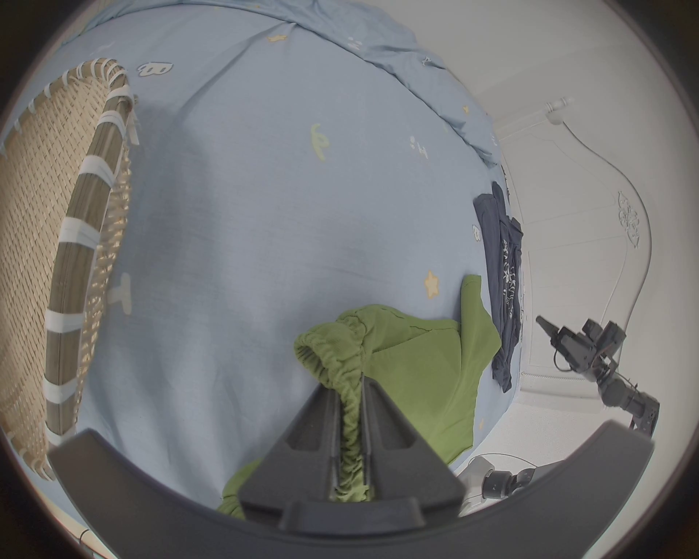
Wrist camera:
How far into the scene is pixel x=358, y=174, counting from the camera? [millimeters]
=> 197
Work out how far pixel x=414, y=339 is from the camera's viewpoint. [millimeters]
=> 192
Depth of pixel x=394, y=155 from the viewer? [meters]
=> 0.238
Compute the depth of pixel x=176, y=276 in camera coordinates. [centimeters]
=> 10.2
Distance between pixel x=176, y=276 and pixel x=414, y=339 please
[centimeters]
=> 22.0
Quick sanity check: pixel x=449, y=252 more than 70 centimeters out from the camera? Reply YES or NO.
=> NO.
